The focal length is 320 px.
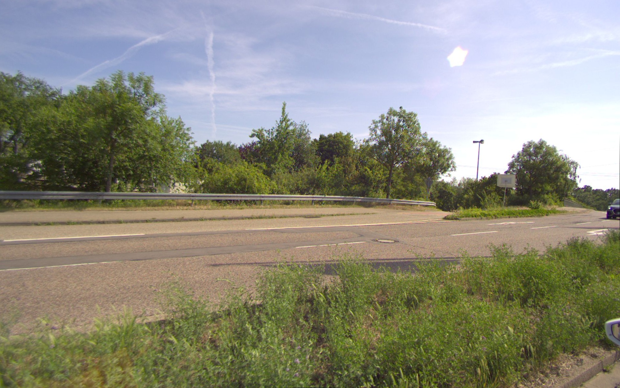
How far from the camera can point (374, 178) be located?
3632 cm

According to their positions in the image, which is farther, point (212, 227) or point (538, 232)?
point (538, 232)

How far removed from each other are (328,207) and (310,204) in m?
1.45

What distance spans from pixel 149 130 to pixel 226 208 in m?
5.06

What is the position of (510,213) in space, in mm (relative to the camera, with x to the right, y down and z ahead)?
(13113, 1085, 21024)

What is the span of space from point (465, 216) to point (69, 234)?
57.2ft

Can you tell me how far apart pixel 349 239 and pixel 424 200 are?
2386 cm

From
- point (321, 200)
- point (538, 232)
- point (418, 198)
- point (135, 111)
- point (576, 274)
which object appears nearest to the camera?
point (576, 274)

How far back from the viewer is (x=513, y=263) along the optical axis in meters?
4.24

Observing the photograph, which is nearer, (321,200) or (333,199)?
(321,200)

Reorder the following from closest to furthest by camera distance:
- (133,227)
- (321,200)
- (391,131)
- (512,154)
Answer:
(133,227) < (321,200) < (391,131) < (512,154)

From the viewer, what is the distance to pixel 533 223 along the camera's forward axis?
14827 millimetres

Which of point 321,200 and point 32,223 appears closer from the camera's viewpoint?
point 32,223

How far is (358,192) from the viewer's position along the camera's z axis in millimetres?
27514

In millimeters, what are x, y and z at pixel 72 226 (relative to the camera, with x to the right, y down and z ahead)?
(-7469, 888, 9887)

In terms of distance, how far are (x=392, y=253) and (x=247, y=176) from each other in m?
13.5

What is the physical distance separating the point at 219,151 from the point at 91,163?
1755 cm

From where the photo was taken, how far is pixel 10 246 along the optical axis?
6551mm

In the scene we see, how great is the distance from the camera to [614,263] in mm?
5762

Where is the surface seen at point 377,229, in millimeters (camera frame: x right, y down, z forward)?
(2226, 1077, 10830)

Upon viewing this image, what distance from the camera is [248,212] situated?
14927 mm

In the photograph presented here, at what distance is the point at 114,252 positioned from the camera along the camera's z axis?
602 cm

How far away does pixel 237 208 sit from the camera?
54.2 feet
